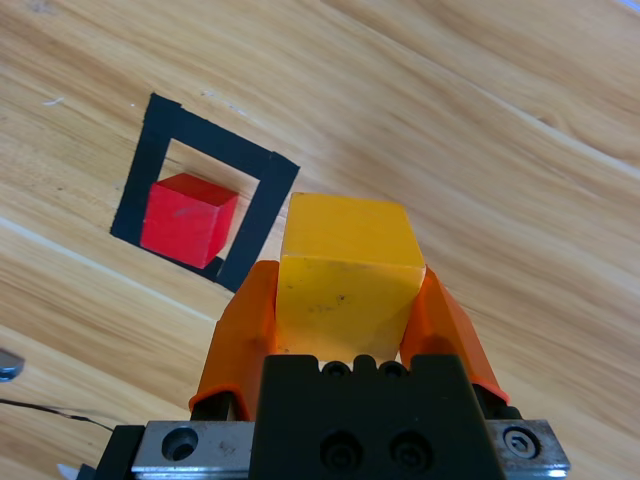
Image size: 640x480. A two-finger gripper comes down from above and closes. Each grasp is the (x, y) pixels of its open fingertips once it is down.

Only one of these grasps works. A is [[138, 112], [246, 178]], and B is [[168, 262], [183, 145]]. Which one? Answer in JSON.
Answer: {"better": "B", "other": "slips"}

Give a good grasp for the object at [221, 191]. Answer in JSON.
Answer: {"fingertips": [[148, 180], [251, 240]]}

